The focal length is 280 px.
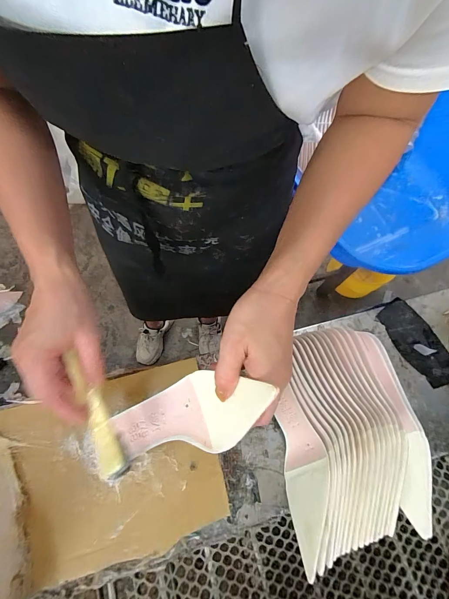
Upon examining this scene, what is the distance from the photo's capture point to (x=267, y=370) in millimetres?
213

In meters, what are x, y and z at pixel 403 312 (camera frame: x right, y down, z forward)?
(0.318, 0.024, 0.497)

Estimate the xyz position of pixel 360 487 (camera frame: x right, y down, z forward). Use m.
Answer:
(0.165, 0.227, 0.338)

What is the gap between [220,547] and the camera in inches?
14.90

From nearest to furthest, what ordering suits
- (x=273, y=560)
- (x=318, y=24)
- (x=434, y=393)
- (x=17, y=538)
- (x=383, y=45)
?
(x=318, y=24) < (x=383, y=45) < (x=17, y=538) < (x=273, y=560) < (x=434, y=393)

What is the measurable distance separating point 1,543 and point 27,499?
0.041 metres

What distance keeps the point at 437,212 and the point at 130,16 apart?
83.1 centimetres

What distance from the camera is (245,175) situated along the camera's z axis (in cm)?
32.8

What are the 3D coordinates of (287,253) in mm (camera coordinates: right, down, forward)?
(52, -38, 230)

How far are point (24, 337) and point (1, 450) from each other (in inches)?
6.94

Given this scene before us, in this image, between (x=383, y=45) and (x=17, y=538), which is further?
(x=17, y=538)

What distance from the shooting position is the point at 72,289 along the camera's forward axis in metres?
0.258

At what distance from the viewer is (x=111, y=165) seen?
12.36 inches

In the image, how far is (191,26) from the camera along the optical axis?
5.52 inches

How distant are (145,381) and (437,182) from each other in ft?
2.828

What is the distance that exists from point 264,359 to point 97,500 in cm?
27.9

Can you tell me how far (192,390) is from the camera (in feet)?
0.978

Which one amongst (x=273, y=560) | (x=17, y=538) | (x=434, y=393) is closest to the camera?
(x=17, y=538)

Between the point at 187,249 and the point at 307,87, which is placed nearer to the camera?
the point at 307,87

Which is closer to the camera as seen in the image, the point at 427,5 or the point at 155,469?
the point at 427,5

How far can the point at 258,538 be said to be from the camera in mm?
379

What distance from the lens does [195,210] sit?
34.3 cm

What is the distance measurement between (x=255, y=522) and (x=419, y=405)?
11.91 inches
